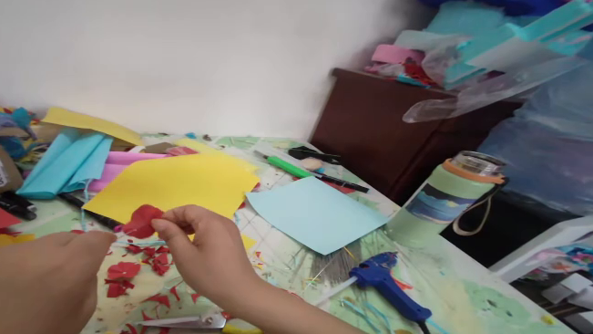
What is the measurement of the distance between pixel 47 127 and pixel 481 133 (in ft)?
3.043

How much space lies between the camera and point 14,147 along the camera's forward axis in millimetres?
435

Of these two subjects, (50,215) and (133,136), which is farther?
(133,136)

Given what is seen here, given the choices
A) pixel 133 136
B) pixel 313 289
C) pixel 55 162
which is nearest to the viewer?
pixel 313 289

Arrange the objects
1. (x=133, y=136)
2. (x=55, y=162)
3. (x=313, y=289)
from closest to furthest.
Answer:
(x=313, y=289) < (x=55, y=162) < (x=133, y=136)

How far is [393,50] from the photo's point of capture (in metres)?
0.817

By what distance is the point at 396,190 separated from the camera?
2.470 ft

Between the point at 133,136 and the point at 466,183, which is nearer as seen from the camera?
the point at 466,183

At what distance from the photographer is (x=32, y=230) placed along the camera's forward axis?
1.107 ft

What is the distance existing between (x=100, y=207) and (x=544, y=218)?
0.788 m

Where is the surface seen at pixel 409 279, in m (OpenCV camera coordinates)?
(0.168, 0.227, 0.450)

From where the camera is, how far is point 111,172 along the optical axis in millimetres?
465

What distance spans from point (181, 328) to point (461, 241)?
62.2 cm

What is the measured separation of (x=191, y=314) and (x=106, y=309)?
9.5 centimetres

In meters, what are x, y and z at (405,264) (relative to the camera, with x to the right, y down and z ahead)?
(0.172, 0.211, 0.481)

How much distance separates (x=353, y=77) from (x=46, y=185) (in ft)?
2.508

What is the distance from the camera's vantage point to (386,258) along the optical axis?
1.470 ft

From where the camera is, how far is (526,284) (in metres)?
0.881

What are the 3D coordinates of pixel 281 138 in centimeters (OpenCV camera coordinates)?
(-5.9, -12.4, 98.3)

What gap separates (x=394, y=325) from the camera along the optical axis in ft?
1.149

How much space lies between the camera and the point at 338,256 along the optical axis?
1.467 ft

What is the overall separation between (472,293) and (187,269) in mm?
454

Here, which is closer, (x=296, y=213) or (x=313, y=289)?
(x=313, y=289)
